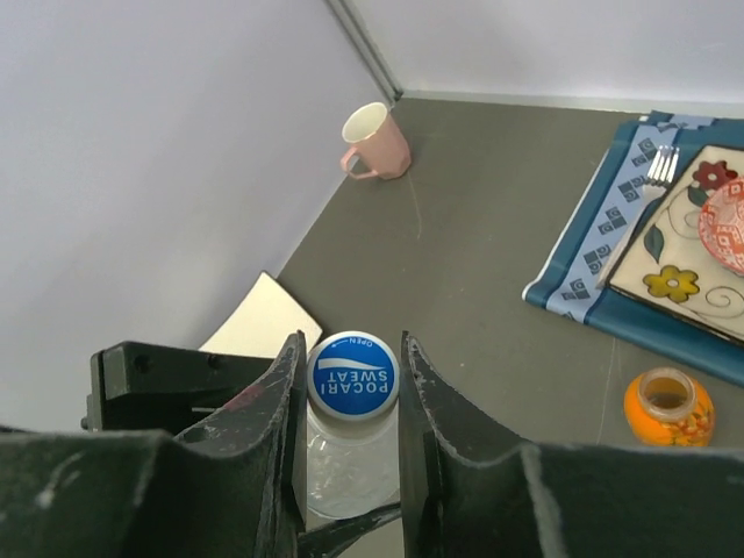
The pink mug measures 4.0 in across.
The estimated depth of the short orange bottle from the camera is 13.4 in.
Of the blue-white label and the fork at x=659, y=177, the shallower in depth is the blue-white label.
